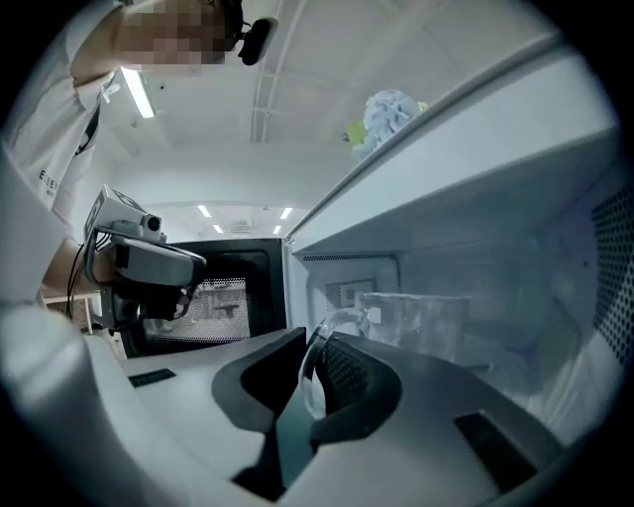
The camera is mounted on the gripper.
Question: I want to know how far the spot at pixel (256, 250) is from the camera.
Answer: approximately 228 mm

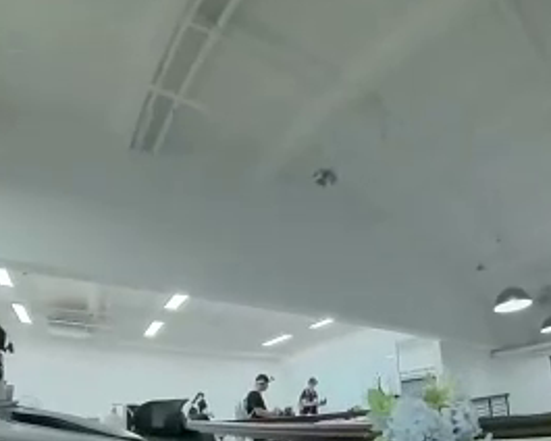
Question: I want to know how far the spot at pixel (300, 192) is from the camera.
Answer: approximately 3666 mm

